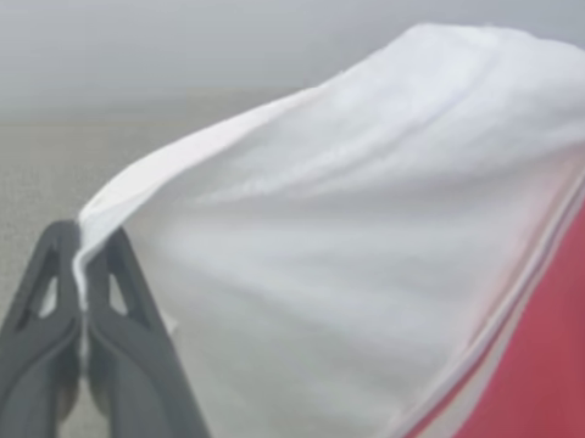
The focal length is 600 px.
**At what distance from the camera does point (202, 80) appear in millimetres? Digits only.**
711

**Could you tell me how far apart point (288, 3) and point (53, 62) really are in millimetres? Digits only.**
271

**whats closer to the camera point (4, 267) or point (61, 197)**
point (4, 267)

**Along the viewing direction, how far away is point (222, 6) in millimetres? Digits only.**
655

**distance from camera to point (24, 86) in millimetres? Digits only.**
617

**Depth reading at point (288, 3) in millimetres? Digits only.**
687

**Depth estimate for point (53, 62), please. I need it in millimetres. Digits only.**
611

